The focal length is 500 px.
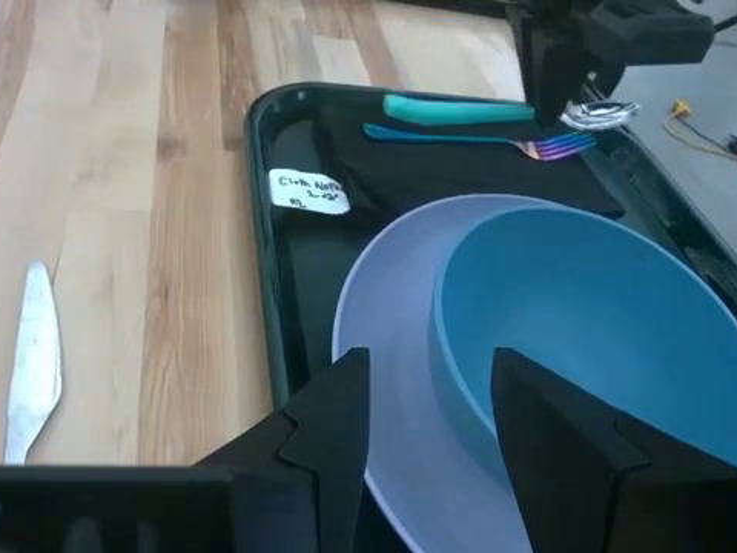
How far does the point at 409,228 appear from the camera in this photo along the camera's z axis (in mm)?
285

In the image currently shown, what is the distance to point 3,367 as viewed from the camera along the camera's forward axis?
225 mm

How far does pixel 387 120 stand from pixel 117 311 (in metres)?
0.247

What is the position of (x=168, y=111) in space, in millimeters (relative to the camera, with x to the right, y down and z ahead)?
(-144, -119, 362)

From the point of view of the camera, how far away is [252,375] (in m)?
0.249

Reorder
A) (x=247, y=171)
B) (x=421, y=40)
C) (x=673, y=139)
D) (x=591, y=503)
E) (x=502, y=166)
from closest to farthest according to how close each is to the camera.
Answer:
(x=591, y=503) → (x=247, y=171) → (x=502, y=166) → (x=421, y=40) → (x=673, y=139)

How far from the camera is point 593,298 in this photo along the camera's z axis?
10.52 inches

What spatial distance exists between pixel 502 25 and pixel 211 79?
392 mm

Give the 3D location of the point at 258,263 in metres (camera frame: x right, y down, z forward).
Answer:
(-0.058, -0.007, 0.266)

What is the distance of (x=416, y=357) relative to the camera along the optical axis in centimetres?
26.5

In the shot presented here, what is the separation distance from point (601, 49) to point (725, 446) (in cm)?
20.1

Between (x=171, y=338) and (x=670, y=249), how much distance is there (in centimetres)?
36.5

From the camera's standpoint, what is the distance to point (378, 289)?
0.269m

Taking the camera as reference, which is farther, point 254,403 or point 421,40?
point 421,40

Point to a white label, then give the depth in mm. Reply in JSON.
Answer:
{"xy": [309, 191], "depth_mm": 318}

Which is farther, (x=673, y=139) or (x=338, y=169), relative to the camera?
(x=673, y=139)

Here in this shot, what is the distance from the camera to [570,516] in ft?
0.229

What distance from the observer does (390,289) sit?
27.6 centimetres
